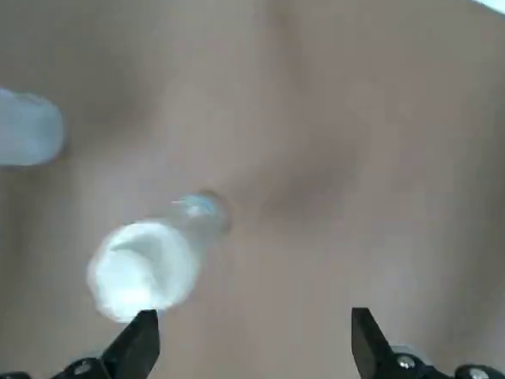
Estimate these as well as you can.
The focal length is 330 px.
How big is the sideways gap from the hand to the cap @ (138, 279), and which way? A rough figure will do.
Left: 9 cm.
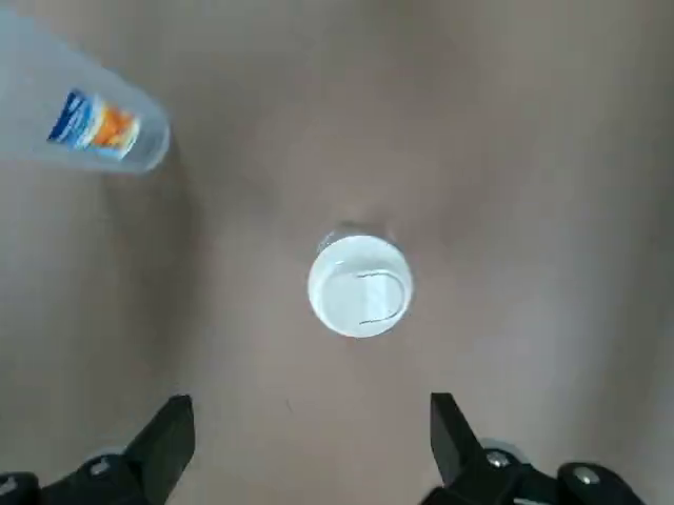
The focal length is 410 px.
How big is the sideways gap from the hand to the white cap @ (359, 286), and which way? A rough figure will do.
Right: 2 cm.
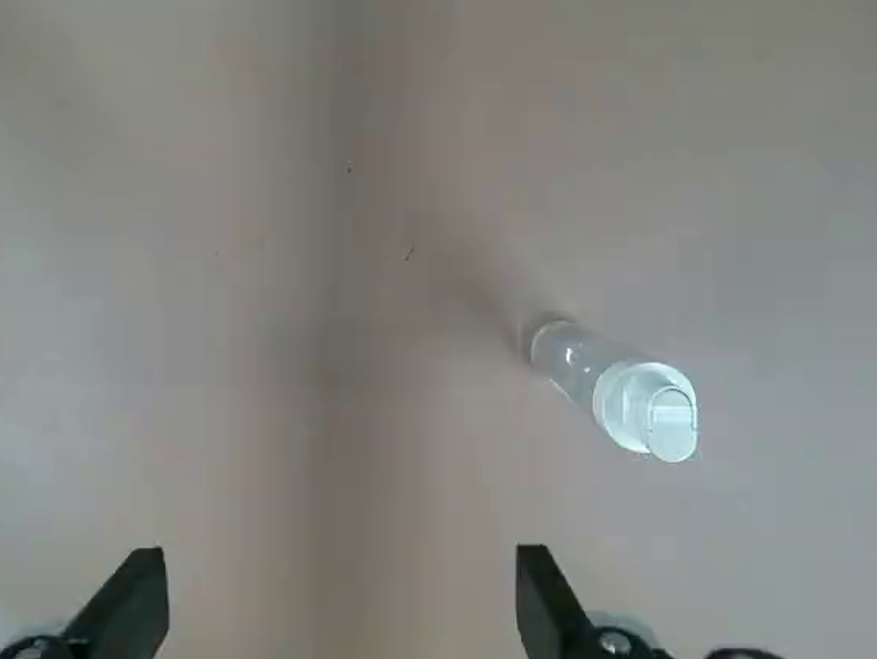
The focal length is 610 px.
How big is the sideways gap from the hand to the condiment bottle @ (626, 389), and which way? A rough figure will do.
Right: 17 cm.
